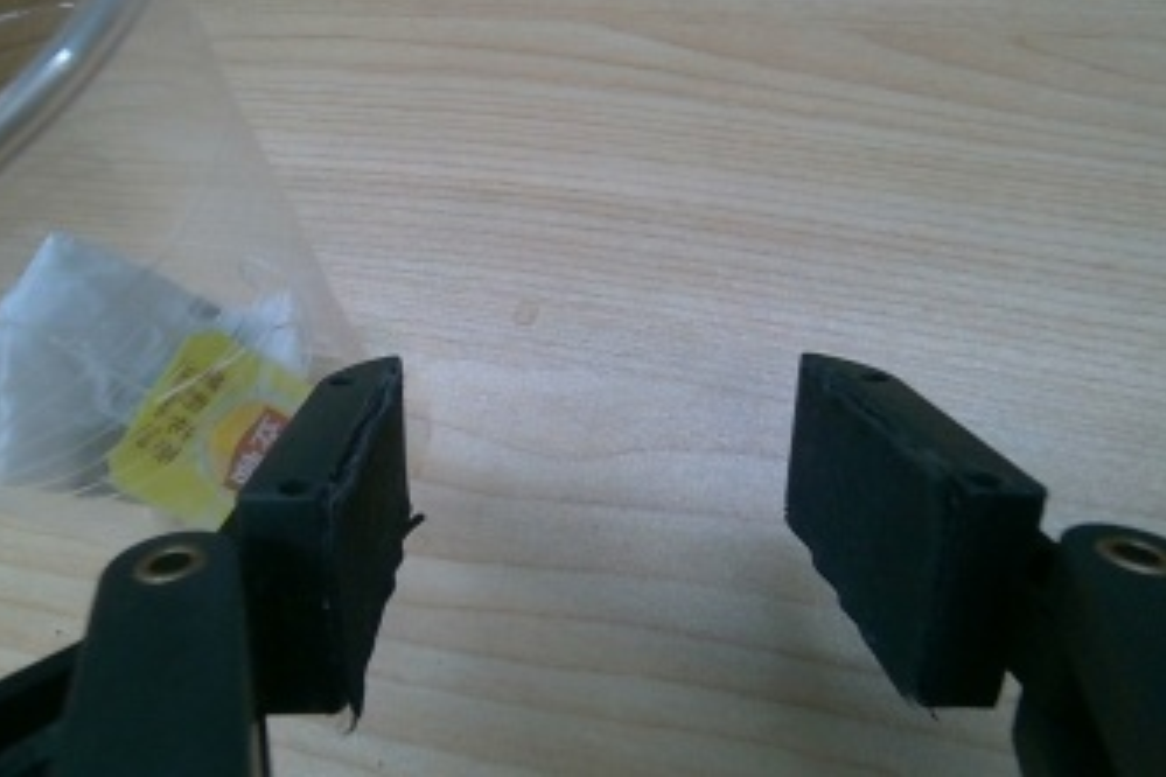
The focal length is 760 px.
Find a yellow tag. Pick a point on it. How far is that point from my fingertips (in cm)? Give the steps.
Where the fingertips would meet: at (594, 401), depth ~ 11.2 cm
Yellow tag: at (222, 400), depth ~ 12.0 cm
Forward = object depth - fingertip depth = 12.0 - 11.2 = 0.8 cm
Right of the fingertips ~ -5.8 cm
Down from the fingertips ~ 0.0 cm
Total distance = sqrt(forward**2 + right**2 + down**2) = sqrt(0.8**2 + (-5.8)**2 + 0.0**2) = 5.9 cm
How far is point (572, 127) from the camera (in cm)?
17.3
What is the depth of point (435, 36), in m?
0.197
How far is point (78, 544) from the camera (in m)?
0.140
